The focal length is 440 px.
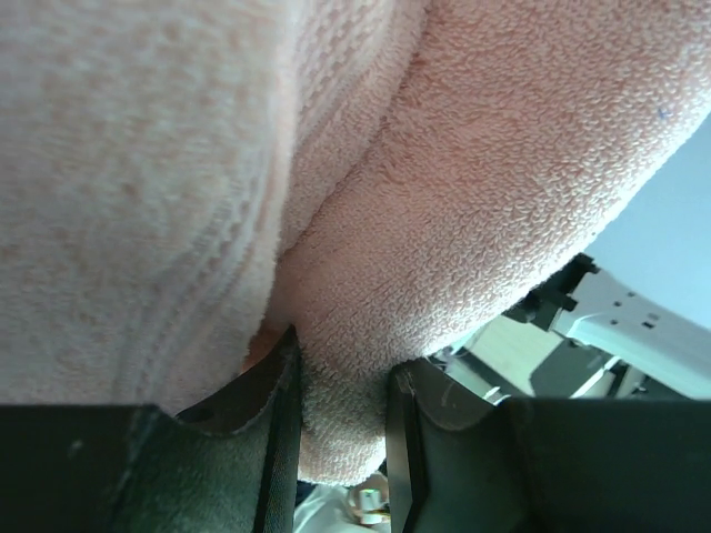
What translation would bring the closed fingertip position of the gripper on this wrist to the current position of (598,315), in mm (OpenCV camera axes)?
(228, 25, 254)

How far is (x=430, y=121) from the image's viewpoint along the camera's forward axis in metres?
0.10

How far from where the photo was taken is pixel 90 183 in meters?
0.07

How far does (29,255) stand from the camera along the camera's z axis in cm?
7.7

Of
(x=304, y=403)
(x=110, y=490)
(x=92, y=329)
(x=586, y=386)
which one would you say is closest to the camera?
(x=110, y=490)

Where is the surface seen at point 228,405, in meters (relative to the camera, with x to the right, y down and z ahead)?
(-0.023, 0.024, 0.077)

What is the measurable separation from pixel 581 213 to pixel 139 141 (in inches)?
3.37

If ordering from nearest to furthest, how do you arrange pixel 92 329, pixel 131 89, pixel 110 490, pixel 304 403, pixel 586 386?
pixel 110 490 < pixel 131 89 < pixel 92 329 < pixel 304 403 < pixel 586 386

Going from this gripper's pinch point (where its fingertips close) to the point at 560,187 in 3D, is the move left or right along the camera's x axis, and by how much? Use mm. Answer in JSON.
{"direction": "right", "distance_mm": 45}

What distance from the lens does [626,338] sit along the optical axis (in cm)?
39.1

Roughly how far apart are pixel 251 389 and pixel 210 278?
25 mm

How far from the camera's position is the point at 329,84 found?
0.291ft

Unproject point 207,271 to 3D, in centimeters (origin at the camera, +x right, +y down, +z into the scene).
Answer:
(-3.1, 0.1, 9.0)

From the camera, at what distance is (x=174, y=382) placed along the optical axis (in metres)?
0.10

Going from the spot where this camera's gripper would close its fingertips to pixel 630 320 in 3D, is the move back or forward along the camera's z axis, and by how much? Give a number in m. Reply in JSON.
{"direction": "forward", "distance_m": 0.245}

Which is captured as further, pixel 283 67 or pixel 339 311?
pixel 339 311

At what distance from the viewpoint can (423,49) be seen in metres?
0.10

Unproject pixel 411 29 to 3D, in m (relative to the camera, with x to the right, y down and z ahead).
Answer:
(0.012, -0.051, 0.092)

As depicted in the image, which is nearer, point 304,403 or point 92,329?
point 92,329

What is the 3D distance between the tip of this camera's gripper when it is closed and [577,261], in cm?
35.7

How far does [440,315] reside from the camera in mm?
102

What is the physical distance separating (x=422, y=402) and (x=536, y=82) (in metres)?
0.07

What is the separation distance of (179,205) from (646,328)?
43.1 cm

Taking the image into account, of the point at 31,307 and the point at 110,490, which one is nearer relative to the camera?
the point at 110,490

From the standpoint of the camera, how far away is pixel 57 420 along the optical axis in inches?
1.30

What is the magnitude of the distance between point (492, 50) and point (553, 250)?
0.04 meters
